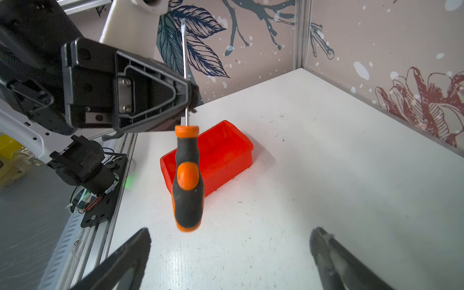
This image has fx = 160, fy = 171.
how far ahead along the gripper direction is the screwdriver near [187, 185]
about 3.1 centimeters
Where does the screwdriver sit laterally compared with the fingertips?
3.0 centimeters left
Is the screwdriver higher or lower than the gripper's aim point in the wrist camera, and by what distance?
0.8 centimeters up
